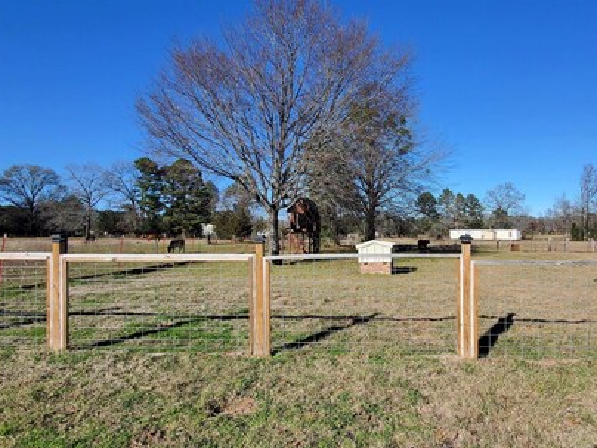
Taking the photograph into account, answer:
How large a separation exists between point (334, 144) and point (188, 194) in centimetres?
3823

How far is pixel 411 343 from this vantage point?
5.47 meters

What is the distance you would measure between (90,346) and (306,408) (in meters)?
3.32

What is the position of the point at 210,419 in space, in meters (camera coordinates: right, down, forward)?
(-0.62, 1.42, 3.53)

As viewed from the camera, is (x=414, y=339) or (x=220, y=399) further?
(x=414, y=339)

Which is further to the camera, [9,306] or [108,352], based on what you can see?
[9,306]

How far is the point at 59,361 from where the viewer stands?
5.21 meters

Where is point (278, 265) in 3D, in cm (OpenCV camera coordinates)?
(-74, 166, 1908)

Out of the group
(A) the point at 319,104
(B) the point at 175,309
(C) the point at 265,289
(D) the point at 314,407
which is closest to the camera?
(D) the point at 314,407

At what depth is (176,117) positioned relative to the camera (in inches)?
815

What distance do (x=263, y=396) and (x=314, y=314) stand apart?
3750 millimetres

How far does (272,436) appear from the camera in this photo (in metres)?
3.17

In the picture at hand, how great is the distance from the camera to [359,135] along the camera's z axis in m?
20.0

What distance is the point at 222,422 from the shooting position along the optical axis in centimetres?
346

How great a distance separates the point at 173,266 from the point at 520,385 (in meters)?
14.8

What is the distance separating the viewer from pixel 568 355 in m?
4.74

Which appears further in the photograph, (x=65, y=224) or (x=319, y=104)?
(x=65, y=224)

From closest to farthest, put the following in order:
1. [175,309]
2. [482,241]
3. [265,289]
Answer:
1. [265,289]
2. [175,309]
3. [482,241]

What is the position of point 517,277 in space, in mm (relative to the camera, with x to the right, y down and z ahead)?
(6414, 1556, 12983)

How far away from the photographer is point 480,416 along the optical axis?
3.36 meters

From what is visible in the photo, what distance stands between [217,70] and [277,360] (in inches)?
674

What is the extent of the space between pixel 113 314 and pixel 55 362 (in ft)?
9.07

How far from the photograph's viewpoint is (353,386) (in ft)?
13.4
